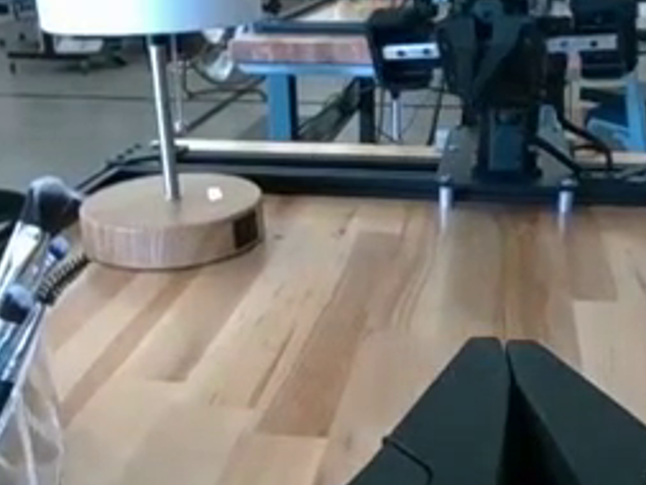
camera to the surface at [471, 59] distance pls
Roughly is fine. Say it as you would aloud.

Twenty-three inches.

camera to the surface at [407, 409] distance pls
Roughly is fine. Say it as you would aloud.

Seventeen inches.

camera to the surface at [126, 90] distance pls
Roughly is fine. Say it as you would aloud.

One hundred ninety-eight inches.

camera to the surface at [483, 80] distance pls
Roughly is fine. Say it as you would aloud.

Twenty-three inches.

